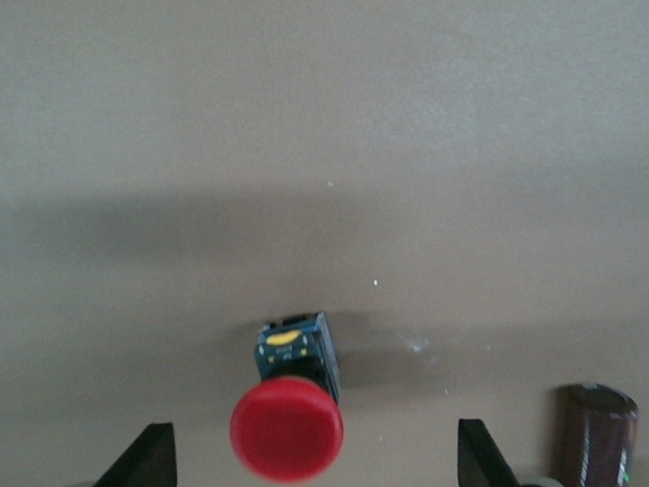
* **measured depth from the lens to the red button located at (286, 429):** 6.8 inches
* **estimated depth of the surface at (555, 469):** 9.8 inches
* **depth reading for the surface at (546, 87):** 8.3 inches
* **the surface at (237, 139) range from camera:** 8.7 inches
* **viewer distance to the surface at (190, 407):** 9.7 inches
